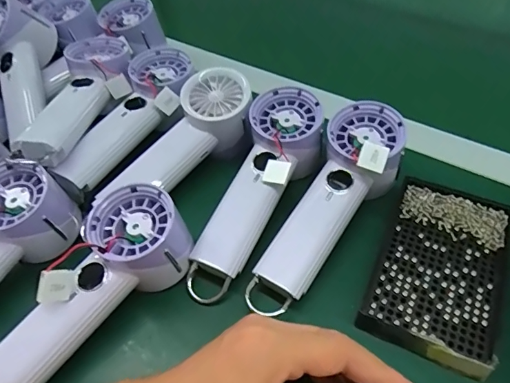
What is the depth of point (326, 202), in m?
0.319
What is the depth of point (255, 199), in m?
0.345
